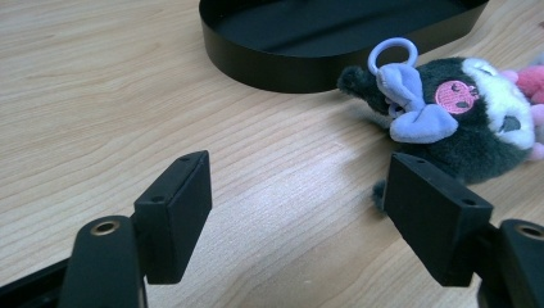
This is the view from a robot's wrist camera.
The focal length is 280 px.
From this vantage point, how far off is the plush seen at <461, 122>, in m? 0.132 meters
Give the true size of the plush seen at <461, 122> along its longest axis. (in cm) 9.7 centimeters
